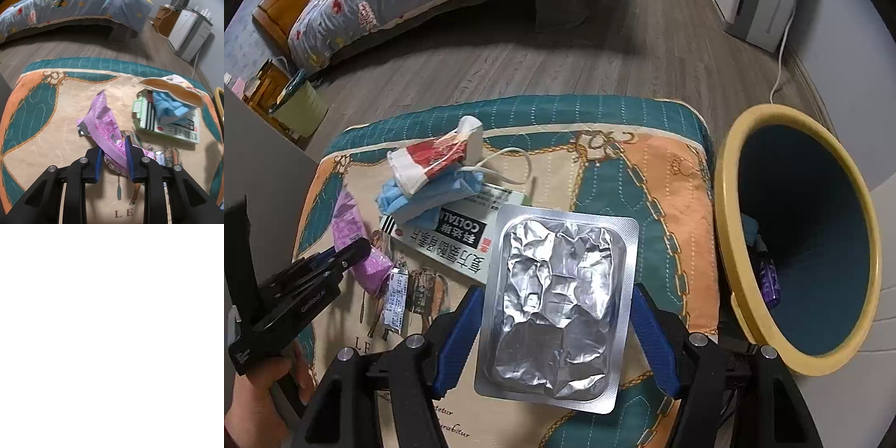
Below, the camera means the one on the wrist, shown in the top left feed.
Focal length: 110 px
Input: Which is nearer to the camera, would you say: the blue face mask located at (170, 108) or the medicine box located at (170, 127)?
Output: The blue face mask, I think.
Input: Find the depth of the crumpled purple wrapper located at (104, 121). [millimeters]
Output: It's about 115 millimeters away.
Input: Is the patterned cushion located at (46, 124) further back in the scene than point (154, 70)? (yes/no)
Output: no
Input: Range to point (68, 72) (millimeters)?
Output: Maybe 162 millimeters.
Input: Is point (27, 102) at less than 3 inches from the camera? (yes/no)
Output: no
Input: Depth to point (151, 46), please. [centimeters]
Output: Roughly 80.7 centimeters from the viewpoint.
